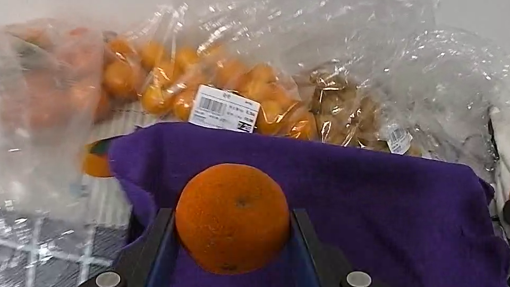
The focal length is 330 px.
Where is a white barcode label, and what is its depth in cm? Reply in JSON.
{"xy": [224, 111], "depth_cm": 28.5}
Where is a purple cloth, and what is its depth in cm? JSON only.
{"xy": [397, 218], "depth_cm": 26.7}
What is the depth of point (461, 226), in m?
0.265
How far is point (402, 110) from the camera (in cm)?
29.6
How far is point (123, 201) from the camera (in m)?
0.243
